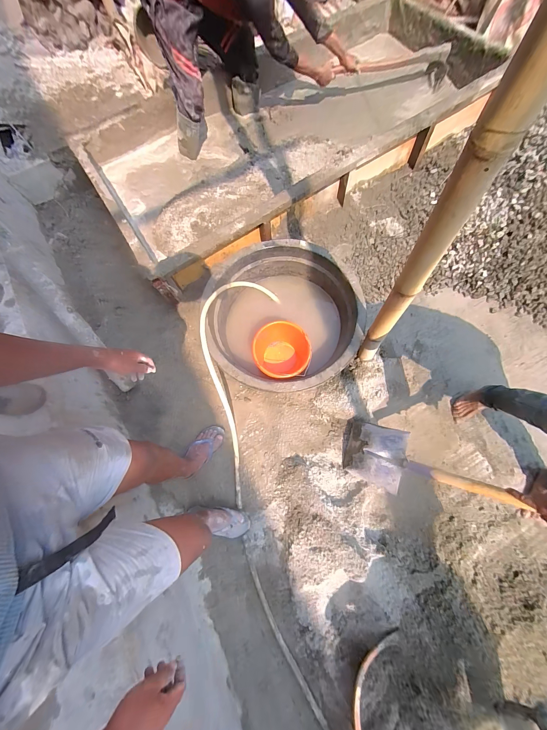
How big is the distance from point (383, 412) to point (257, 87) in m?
1.75

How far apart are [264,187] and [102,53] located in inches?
52.95

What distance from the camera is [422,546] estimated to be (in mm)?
1030

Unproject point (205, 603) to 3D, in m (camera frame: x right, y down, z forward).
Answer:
(-0.277, 0.965, 1.090)

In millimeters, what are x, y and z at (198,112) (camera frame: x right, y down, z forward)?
(-340, -1146, 1220)

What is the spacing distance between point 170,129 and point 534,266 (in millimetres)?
1858

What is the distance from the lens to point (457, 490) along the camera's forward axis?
1.12 meters

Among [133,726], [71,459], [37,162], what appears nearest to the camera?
[133,726]

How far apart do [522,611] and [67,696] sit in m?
1.44

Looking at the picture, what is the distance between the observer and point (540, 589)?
0.99m

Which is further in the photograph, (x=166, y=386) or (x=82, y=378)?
(x=166, y=386)

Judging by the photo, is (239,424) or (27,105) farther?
(27,105)

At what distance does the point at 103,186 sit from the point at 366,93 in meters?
1.32

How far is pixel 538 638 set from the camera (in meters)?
0.93

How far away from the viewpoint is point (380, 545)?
3.319 feet

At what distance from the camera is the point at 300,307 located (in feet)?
4.44

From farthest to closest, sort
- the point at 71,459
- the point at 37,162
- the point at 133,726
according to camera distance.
the point at 37,162
the point at 71,459
the point at 133,726

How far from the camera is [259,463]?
1.23m

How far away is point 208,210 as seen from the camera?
4.020 ft

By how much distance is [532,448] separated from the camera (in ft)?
3.80

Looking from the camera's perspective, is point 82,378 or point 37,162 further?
point 37,162

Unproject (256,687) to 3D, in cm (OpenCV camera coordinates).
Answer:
(-6.4, 121.2, 100.9)

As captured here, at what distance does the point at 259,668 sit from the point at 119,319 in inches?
64.68
